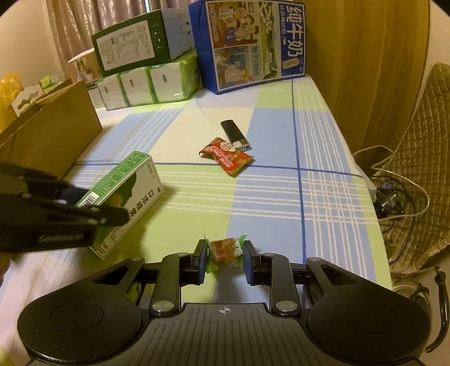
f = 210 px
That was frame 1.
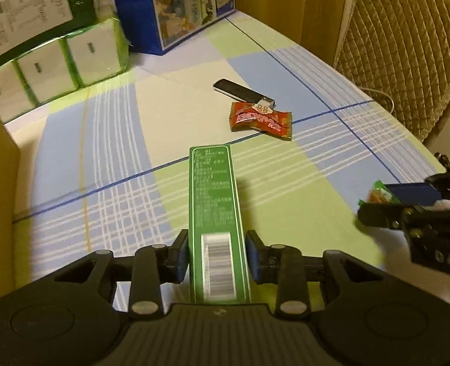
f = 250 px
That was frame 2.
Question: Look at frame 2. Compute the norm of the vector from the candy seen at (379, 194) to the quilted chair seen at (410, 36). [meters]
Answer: 0.628 metres

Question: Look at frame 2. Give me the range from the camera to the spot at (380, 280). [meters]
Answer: 0.067 metres

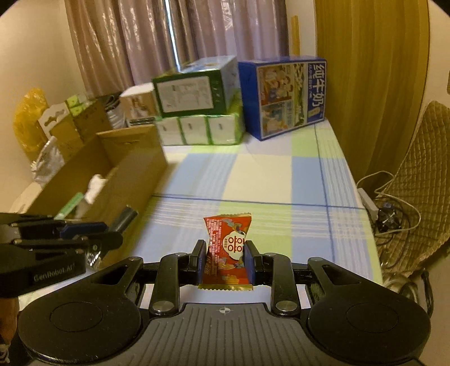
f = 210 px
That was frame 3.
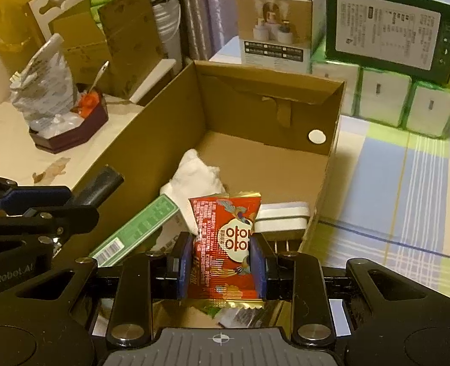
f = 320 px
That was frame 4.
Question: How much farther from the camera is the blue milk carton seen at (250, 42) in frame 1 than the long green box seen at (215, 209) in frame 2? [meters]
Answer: 0.236 metres

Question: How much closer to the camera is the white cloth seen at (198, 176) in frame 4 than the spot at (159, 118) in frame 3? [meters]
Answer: 0.236 metres

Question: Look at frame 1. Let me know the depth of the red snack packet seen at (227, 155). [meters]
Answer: 0.265 metres

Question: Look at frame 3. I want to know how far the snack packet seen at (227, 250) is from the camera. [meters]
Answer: 0.138 metres

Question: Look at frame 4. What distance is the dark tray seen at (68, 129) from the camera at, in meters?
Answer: 0.952 metres

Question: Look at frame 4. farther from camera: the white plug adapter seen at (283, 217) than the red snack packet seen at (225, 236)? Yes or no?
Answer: Yes

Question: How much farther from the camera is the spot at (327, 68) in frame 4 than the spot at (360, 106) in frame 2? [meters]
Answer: 0.160 metres

